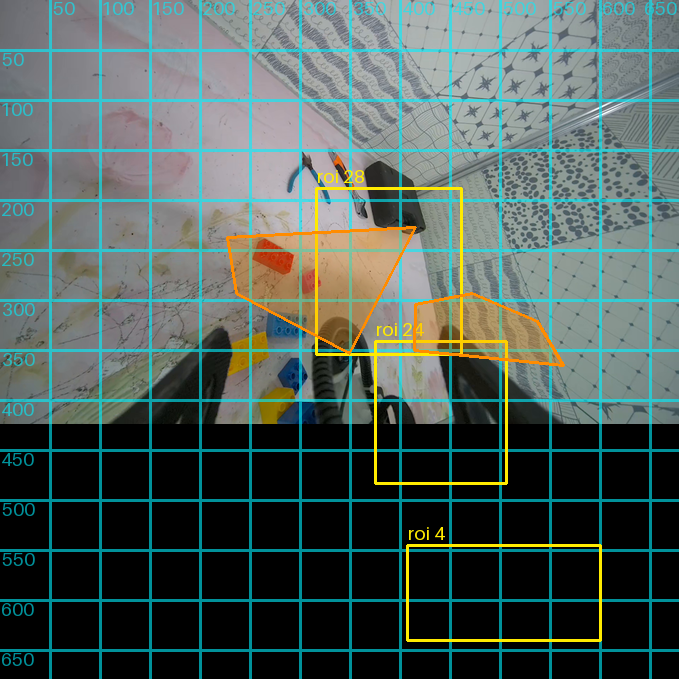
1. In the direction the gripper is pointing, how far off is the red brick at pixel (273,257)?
250 millimeters
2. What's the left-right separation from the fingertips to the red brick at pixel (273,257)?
left 100 millimeters
